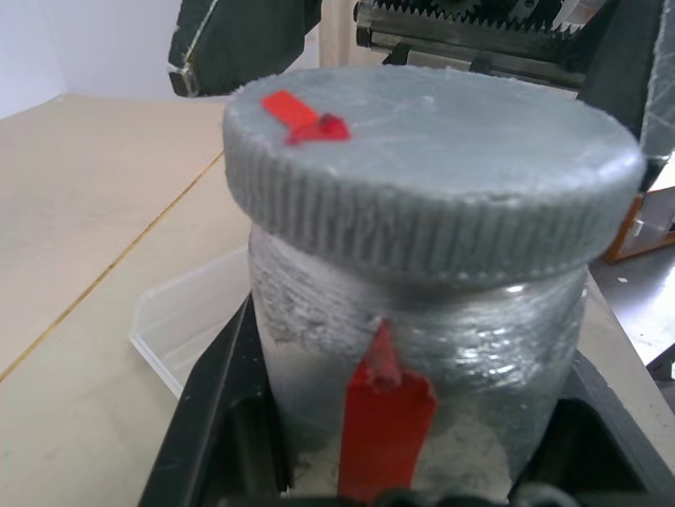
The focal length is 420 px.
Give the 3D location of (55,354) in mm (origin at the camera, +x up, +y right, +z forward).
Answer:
(-58, -166, 243)

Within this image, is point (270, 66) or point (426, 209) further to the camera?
point (270, 66)

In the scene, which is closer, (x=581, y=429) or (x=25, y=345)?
(x=581, y=429)

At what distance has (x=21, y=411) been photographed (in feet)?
0.699

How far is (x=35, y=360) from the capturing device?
0.239 meters

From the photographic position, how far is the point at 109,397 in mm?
219

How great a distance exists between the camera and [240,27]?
0.076 meters

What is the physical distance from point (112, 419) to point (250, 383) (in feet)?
0.623

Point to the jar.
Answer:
[421,363]

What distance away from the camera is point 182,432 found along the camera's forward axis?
2.22 inches

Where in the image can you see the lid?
(428, 173)

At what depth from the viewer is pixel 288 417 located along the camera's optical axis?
0.061 metres

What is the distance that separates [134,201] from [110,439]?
253mm

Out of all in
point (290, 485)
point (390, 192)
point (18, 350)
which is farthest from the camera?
point (18, 350)

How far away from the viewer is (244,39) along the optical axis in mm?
78

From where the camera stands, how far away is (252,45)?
8.1cm

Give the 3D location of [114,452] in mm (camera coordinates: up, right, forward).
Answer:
(-93, -105, 195)
